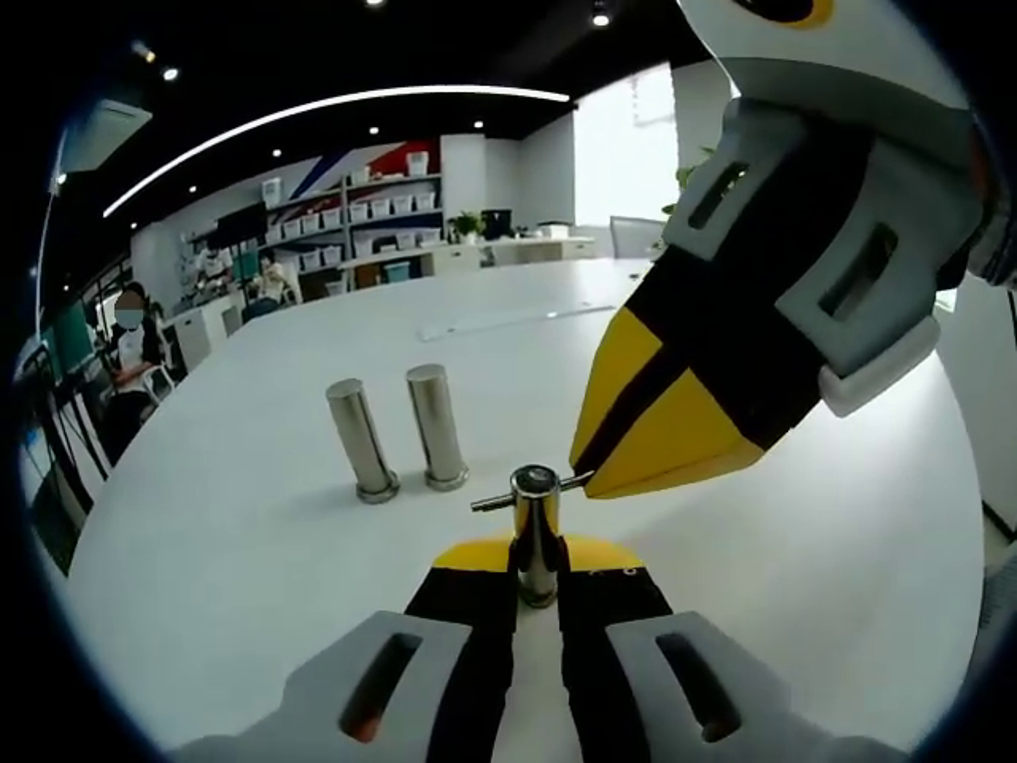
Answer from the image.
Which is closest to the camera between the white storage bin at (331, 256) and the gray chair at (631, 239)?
The gray chair

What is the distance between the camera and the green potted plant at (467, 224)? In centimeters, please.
300.7 cm

